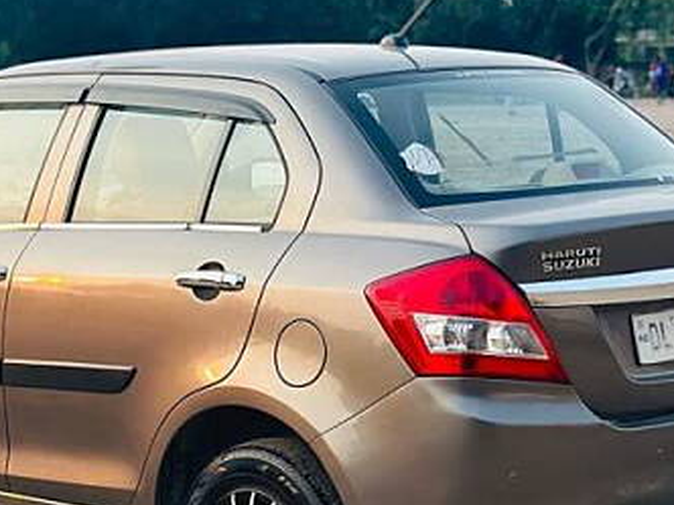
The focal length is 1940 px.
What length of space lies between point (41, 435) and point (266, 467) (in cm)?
103

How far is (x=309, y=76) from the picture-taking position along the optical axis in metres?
5.56

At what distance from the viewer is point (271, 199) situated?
540 cm

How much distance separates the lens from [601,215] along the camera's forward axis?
506 centimetres

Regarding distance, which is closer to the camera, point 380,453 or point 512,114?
point 380,453

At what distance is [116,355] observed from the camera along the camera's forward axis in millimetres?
5558

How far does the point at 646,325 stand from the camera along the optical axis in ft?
16.5

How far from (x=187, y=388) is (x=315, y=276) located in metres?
0.53

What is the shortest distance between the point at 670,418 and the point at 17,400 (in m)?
2.04

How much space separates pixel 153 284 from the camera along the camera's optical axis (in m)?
5.47

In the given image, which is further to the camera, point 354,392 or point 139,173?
point 139,173

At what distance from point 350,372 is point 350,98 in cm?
92

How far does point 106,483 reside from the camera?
566 centimetres

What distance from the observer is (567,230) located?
4.94 m

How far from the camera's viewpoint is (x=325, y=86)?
551 centimetres

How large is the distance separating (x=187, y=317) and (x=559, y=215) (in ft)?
3.51

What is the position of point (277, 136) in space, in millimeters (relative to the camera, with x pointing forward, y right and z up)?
(5471, -169, 326)

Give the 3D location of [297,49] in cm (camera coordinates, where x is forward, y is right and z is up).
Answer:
(600, -12, 63)

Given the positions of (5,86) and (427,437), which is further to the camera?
(5,86)

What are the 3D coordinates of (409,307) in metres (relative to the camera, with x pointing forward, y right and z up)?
(4.86, 0.18, -0.14)

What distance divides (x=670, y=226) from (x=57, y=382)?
187 centimetres
